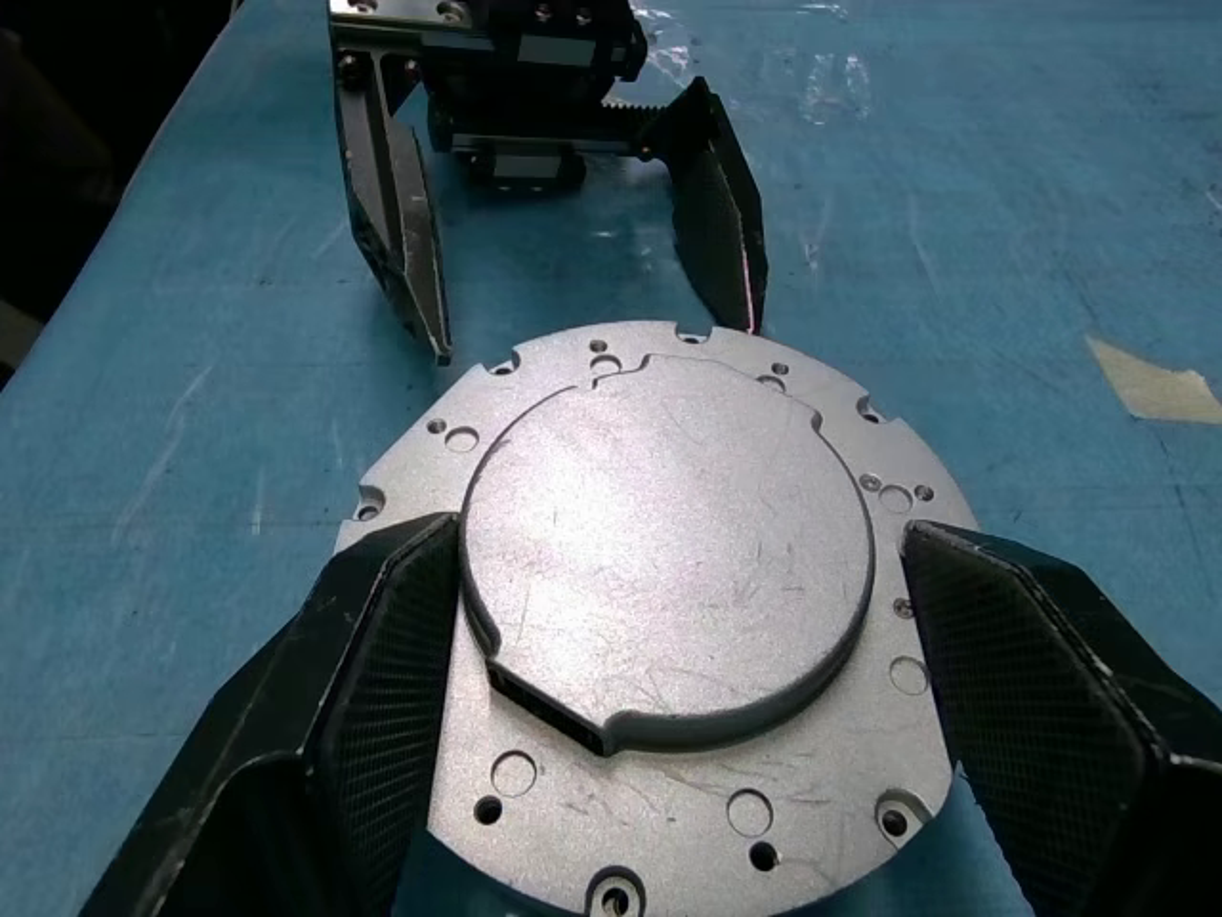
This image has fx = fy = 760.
The distance between the lens and the lid is 0.10m.
A gripper closing on the lid needs an opening of about 0.05m.
